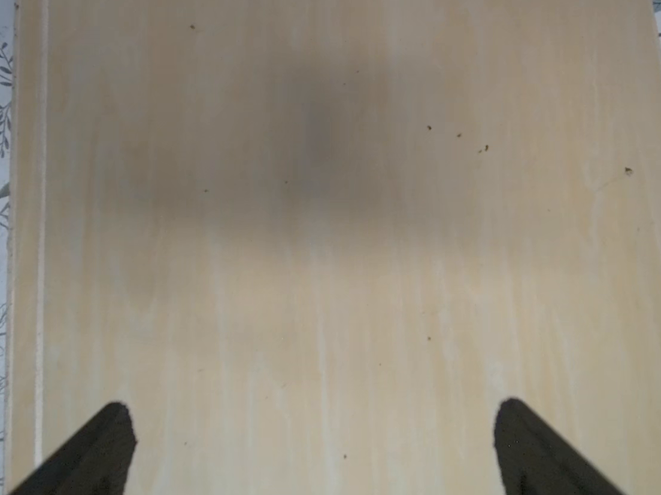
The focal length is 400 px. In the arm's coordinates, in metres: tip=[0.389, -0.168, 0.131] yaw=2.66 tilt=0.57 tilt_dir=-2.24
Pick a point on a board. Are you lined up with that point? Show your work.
Board: at (352, 217)
Where the gripper would land: (291, 344)
Gap right in the image ≈ 0.027 m
Gap up in the image ≈ 0.048 m
Image right, in the arm's axes = (cos(yaw), sin(yaw)) = (cos(2.66), sin(2.66)) = (-0.886, 0.463)
Image up, in the arm's axes = (-sin(yaw), cos(yaw)) = (-0.463, -0.886)
Move = gap right * image right + gap up * image up = 0.027 * (-0.886, 0.463) + 0.048 * (-0.463, -0.886) = (-0.046, -0.030) m
New position = tip + move = (0.389, -0.168) + (-0.046, -0.030) = (0.343, -0.198) m
Distance to move = sqrt((-0.046)^2 + (-0.030)^2) = 0.055 m
Lined up (within 0.02 m)? 0.055 >= 0.02, so no
